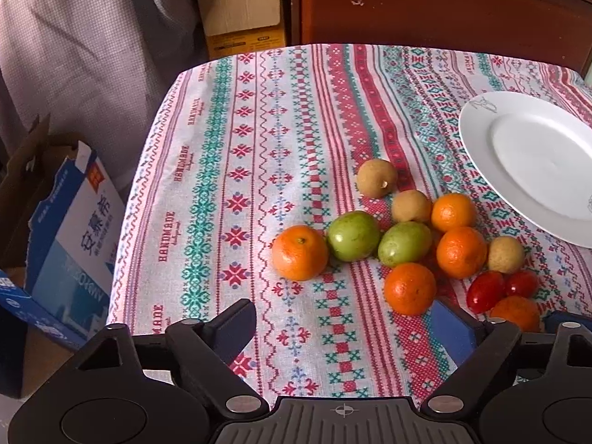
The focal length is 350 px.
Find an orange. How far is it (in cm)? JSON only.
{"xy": [299, 248], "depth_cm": 19.2}
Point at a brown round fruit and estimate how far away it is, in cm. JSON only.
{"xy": [377, 178], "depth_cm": 23.7}
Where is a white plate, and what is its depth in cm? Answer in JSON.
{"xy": [541, 159], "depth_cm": 29.0}
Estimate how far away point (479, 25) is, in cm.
36.8
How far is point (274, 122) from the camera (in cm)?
30.0
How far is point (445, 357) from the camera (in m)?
0.181
